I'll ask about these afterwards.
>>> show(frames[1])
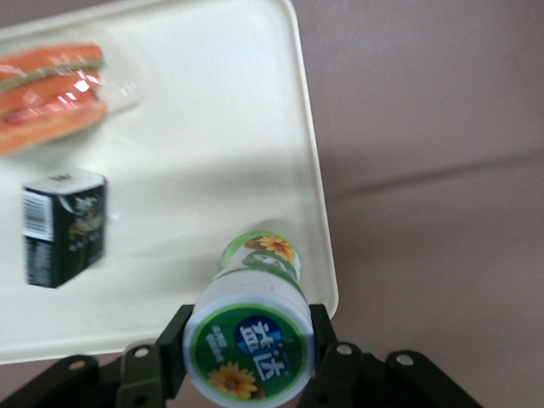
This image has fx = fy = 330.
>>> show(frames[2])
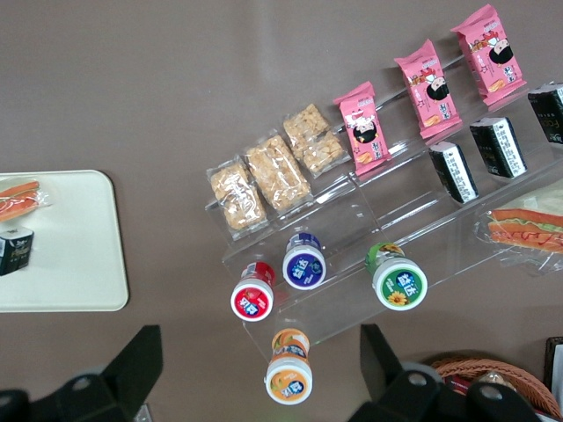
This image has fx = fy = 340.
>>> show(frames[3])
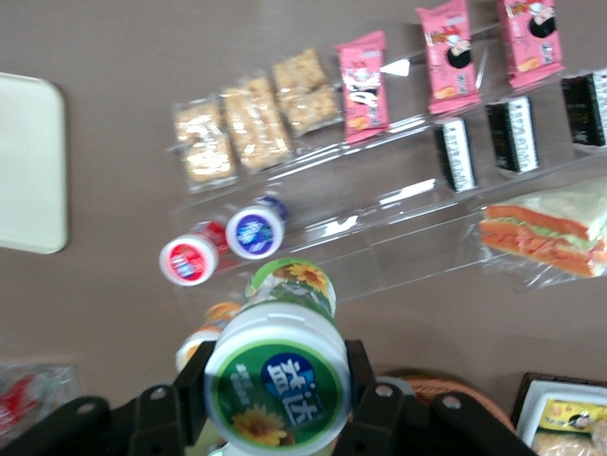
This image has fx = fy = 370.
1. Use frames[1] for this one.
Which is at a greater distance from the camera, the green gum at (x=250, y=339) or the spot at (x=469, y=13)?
spot at (x=469, y=13)
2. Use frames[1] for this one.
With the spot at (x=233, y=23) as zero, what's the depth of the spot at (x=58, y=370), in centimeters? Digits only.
-12.3
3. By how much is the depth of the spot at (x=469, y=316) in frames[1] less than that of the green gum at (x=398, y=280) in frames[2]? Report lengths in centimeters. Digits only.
8.6
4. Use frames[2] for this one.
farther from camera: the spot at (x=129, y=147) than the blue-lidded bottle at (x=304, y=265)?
yep
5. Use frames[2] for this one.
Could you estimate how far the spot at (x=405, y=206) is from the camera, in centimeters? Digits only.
57.2
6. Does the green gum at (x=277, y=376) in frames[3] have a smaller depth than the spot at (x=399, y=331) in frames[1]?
yep
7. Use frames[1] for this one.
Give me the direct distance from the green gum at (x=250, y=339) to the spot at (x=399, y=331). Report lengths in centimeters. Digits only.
20.2
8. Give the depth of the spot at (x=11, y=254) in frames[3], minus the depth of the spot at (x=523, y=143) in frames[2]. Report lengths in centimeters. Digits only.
8.4
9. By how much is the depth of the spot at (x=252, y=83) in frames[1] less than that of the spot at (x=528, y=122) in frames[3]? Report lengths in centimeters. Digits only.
13.0
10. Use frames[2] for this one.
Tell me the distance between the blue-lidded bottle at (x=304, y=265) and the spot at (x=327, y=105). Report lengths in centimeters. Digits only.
27.0
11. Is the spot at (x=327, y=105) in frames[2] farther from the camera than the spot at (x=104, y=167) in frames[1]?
yep
